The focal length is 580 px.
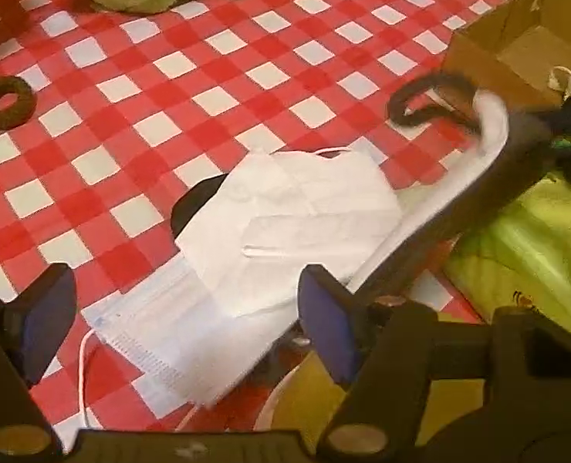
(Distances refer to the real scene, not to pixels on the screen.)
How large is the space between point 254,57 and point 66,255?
9.22 inches

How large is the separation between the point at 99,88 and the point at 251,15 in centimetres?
16.3

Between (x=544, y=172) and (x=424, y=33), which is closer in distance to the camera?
(x=544, y=172)

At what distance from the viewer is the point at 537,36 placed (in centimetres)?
53.9

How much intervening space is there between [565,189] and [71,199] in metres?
0.310

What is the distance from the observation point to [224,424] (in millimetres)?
296

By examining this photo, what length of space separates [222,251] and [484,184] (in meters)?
0.157

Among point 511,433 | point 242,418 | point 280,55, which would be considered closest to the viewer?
point 511,433

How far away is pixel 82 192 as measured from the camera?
0.368 metres

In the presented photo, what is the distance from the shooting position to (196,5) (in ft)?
1.631

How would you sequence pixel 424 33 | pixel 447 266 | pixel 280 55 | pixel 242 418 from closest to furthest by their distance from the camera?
1. pixel 242 418
2. pixel 447 266
3. pixel 280 55
4. pixel 424 33

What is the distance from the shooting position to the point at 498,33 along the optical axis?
1.590 feet

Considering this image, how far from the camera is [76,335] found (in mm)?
310

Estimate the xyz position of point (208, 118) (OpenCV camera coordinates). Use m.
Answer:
(-0.057, -0.084, 0.418)

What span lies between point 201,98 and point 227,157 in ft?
0.206

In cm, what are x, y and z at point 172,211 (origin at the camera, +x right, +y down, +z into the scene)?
(-7.1, -1.2, 35.7)

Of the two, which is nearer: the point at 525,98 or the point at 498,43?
the point at 525,98

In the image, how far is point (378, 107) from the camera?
0.449 m

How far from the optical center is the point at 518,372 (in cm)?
8.2

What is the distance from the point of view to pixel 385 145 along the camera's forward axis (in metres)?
0.426

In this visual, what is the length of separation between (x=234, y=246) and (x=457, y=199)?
14.3 centimetres

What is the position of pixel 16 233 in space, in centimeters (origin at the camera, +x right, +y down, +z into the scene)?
(-17.0, 0.5, 34.1)

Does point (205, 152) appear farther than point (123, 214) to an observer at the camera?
Yes
